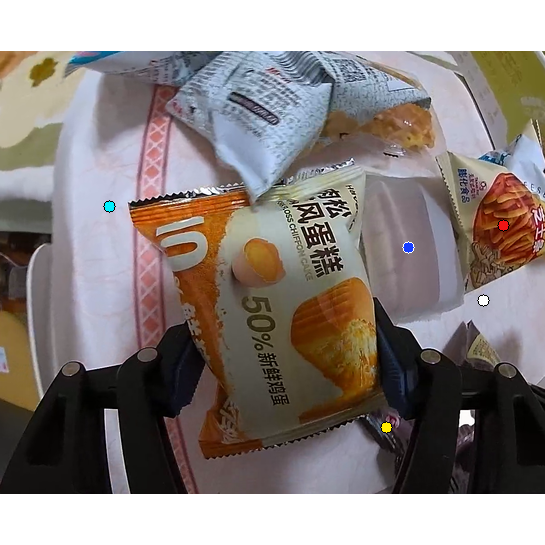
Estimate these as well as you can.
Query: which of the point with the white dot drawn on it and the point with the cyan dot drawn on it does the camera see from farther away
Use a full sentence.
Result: Comparing the point with the cyan dot drawn on it and the point with the white dot drawn on it, the more distant object is the point with the white dot drawn on it.
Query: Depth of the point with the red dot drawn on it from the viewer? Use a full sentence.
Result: The camera is separated from the point with the red dot drawn on it by 12.6 cm.
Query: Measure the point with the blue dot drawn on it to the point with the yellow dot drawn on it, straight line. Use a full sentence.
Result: A string stretched from the point with the blue dot drawn on it to the point with the yellow dot drawn on it would measure 10.8 cm.
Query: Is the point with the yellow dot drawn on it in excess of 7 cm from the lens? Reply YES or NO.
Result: YES
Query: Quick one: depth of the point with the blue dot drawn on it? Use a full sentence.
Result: The z-distance from the camera to the point with the blue dot drawn on it is 14.4 cm.
